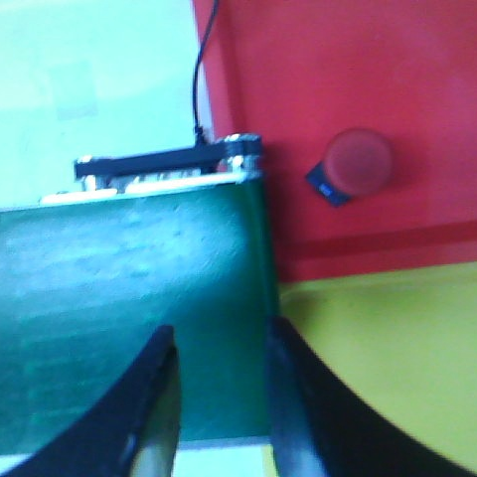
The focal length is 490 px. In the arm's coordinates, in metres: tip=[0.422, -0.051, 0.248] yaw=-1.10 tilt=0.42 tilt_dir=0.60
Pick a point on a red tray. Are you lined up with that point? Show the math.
Red tray: at (436, 75)
Going straight down, the gripper lands at: (243, 298)
Gap right in the image ≈ 0.132 m
Gap up in the image ≈ 0.143 m
Image right, in the arm's axes = (cos(yaw), sin(yaw)) = (cos(-1.10), sin(-1.10)) = (0.454, -0.891)
Image up, in the arm's axes = (-sin(yaw), cos(yaw)) = (0.891, 0.454)
Move = gap right * image right + gap up * image up = 0.132 * (0.454, -0.891) + 0.143 * (0.891, 0.454) = (0.187, -0.053) m
Target = tip + move = (0.422, -0.051) + (0.187, -0.053) = (0.609, -0.104) m
Length of the move = sqrt(0.187^2 + (-0.053)^2) = 0.194 m
Lined up (within 0.02 m)? 0.194 >= 0.02, so no
